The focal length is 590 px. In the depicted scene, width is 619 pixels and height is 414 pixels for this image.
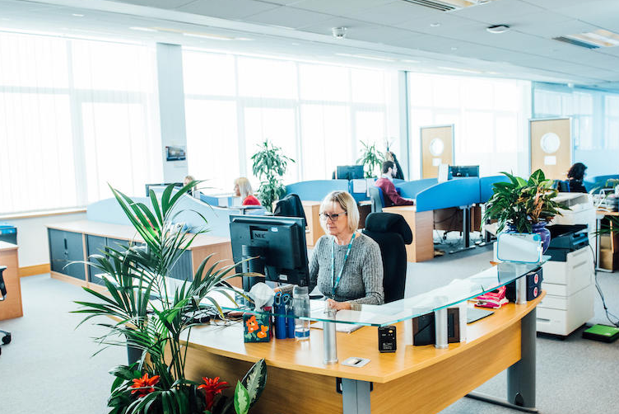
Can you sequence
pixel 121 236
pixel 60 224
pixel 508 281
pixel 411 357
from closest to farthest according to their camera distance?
pixel 411 357 < pixel 508 281 < pixel 121 236 < pixel 60 224

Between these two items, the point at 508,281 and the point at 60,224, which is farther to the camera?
the point at 60,224

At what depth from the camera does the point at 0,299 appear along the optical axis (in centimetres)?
481

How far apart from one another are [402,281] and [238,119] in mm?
6894

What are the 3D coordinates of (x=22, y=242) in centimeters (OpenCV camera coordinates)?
(-367, 45, 765)

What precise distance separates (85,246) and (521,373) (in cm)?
528

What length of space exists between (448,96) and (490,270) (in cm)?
1079

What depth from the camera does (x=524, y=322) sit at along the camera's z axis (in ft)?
10.2

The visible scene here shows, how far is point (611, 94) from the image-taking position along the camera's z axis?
1572 centimetres

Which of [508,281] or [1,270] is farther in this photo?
[1,270]

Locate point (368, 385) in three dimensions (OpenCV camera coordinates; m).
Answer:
(0.21, 0.64, 2.08)

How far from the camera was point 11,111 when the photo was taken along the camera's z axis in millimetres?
7583

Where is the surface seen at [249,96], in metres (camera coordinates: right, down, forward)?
(-0.98, -1.82, 9.82)

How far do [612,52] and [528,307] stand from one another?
7.01 metres

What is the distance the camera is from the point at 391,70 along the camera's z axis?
38.2 ft

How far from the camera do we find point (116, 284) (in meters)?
2.49

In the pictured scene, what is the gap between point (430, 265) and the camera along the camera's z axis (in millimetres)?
7369

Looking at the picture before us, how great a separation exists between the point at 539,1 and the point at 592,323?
2764 mm

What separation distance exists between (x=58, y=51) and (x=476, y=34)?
5300 millimetres

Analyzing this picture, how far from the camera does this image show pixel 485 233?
8.75 metres

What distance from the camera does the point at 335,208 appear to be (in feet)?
10.1

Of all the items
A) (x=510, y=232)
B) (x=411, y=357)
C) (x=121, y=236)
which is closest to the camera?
(x=411, y=357)
